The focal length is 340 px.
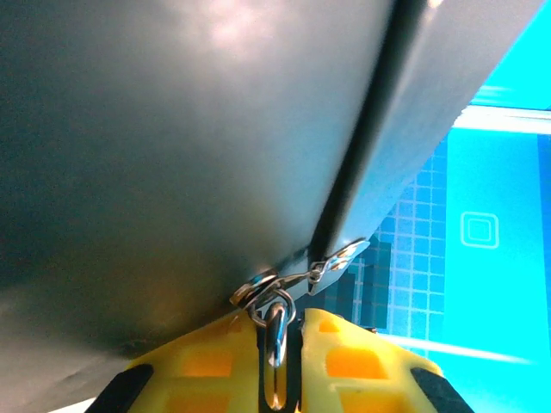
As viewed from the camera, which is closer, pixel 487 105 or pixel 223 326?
pixel 223 326

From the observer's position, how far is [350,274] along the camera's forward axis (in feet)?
2.288

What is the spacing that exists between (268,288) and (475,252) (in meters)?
0.738

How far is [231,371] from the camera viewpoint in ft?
0.204

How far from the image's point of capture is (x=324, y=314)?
3.33 inches

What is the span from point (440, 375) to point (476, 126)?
2.753 ft

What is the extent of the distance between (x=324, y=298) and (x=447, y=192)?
0.353 metres

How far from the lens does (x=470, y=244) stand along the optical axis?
2.262 ft

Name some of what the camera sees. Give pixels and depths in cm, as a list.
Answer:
- silver shackle (275, 342): 6.9 cm

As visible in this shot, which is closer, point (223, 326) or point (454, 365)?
point (223, 326)

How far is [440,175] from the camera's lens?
29.01 inches

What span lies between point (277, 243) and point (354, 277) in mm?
661

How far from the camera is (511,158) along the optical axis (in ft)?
2.399

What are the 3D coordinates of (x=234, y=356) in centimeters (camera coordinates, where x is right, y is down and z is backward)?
(-0.8, 3.0, -6.7)

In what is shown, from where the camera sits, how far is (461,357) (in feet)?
2.071

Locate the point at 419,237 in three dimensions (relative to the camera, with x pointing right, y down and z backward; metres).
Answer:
(0.305, 0.066, -0.705)

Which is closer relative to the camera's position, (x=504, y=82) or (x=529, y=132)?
(x=504, y=82)

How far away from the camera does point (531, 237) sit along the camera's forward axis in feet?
2.225
